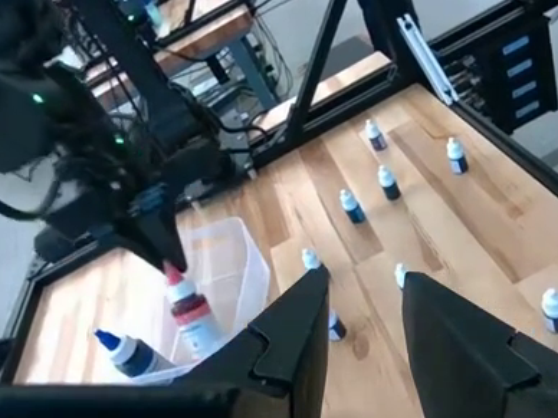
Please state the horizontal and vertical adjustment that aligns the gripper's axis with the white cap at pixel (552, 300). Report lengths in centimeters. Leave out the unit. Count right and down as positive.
(+16.9, +13.9)
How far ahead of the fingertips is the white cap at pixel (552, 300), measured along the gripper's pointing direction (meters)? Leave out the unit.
0.234
